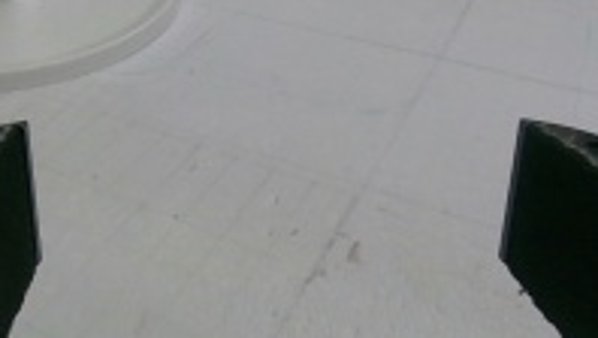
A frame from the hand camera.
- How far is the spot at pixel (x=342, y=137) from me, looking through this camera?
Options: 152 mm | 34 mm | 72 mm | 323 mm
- 323 mm
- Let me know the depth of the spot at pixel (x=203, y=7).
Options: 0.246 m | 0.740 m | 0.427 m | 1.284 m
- 0.427 m
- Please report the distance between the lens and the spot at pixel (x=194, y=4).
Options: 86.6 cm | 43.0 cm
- 43.0 cm
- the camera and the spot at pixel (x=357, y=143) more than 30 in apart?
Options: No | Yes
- No
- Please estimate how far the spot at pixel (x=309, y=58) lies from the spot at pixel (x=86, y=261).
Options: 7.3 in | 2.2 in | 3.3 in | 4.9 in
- 7.3 in
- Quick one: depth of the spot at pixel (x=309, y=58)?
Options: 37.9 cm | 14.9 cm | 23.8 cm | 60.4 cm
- 37.9 cm
